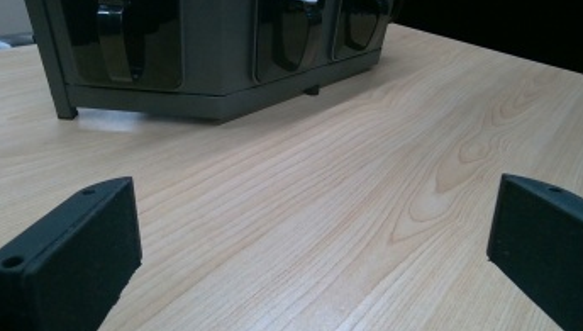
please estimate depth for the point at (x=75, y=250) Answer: 6.5 cm
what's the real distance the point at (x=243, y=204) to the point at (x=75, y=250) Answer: 15.9 cm
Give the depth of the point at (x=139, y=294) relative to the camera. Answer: 16.2 cm
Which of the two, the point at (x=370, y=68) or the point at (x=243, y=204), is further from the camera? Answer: the point at (x=370, y=68)
